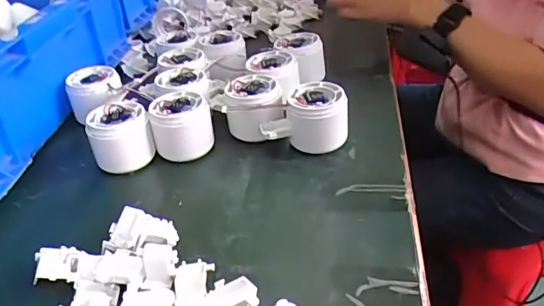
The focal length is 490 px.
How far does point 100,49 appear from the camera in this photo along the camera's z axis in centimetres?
62.4

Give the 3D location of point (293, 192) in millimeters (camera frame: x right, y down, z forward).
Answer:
(19, 34, 426)

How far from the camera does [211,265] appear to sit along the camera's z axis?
1.156 feet

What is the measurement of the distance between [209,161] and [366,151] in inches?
6.00

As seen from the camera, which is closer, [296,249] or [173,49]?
[296,249]

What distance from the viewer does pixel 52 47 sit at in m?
0.52

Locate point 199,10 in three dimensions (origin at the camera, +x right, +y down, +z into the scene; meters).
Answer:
(-0.115, -0.227, 0.777)

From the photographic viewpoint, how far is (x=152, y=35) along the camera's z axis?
74.9 cm

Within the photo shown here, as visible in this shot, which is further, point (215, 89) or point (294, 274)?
point (215, 89)

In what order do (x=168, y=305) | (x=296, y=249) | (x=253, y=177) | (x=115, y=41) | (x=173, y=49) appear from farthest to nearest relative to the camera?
1. (x=115, y=41)
2. (x=173, y=49)
3. (x=253, y=177)
4. (x=296, y=249)
5. (x=168, y=305)

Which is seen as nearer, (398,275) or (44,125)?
(398,275)

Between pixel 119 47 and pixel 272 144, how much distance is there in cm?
32.5

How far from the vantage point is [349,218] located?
0.39 metres

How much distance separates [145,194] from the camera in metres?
0.45

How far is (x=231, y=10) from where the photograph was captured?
79.7cm

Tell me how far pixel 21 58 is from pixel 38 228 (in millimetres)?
163

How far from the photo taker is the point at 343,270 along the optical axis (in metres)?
0.35

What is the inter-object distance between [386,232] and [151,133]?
235 millimetres

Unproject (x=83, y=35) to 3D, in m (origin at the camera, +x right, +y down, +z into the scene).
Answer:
(-0.225, -0.140, 0.584)

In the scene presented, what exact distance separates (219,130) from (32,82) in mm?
193

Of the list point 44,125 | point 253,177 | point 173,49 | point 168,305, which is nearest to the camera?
point 168,305

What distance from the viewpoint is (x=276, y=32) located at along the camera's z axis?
72.0cm

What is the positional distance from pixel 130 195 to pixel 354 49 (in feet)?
1.50
